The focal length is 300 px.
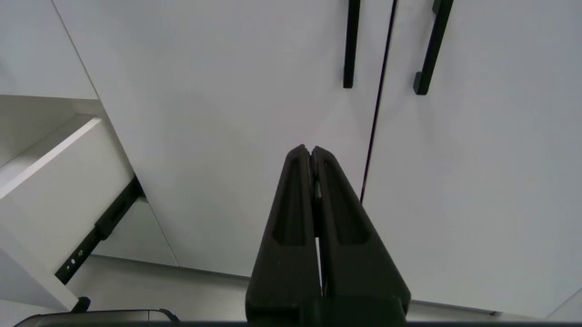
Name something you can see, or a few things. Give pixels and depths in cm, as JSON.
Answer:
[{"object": "white cabinet doors", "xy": [272, 108], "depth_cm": 38.8}]

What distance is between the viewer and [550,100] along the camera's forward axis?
1.079 feet

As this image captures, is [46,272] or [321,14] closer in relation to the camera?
[321,14]

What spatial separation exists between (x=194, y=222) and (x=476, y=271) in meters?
0.531

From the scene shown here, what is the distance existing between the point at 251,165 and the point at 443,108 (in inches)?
10.74

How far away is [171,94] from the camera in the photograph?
39.8 centimetres

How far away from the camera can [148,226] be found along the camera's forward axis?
2.009 ft

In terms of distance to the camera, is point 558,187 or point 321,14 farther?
point 558,187

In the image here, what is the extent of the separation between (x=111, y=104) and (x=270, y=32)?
0.862 ft

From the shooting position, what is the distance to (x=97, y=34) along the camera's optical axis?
14.14 inches

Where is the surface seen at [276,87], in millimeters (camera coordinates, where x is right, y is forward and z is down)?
(-15, 368, -94)

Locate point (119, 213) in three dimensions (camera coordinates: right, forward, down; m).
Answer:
(-0.291, 0.508, 0.086)

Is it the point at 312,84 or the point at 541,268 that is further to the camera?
the point at 541,268

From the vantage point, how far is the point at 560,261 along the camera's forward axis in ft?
1.584

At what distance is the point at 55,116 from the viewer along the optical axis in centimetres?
68.8

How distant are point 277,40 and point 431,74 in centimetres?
17.0

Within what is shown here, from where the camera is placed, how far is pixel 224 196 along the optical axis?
51.2 cm

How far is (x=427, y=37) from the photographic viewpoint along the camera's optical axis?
30.9 centimetres
